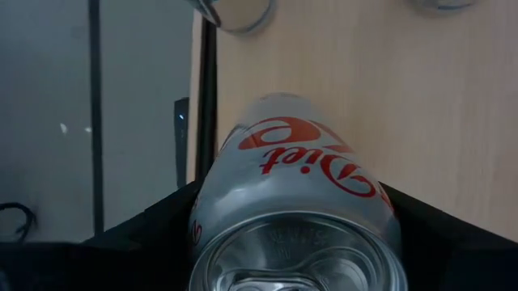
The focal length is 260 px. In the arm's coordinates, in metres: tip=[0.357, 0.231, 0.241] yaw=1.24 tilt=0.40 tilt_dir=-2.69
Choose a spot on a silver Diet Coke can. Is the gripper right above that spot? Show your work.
Silver Diet Coke can: pixel (295, 225)
Where the gripper would land: (285, 193)
Gap right in the picture ≈ 0.014 m
Gap up in the picture ≈ 0.007 m, ignoring height (the point only appears below the landing spot because of the viewpoint)
Picture right, in the arm's axes = (cos(yaw), sin(yaw)) = (cos(1.24), sin(1.24)) = (0.325, 0.946)
Picture up, in the arm's axes = (-sin(yaw), cos(yaw)) = (-0.946, 0.325)
Move = gap right * picture right + gap up * picture up = 0.014 * (0.325, 0.946) + 0.007 * (-0.946, 0.325) = (-0.002, 0.016) m
Goal = tip + move = (0.357, 0.231) + (-0.002, 0.016) = (0.355, 0.247) m
Length of the move = sqrt((-0.002)^2 + 0.016^2) = 0.016 m
Lined up (within 0.02 m)? 0.016 < 0.02, so yes
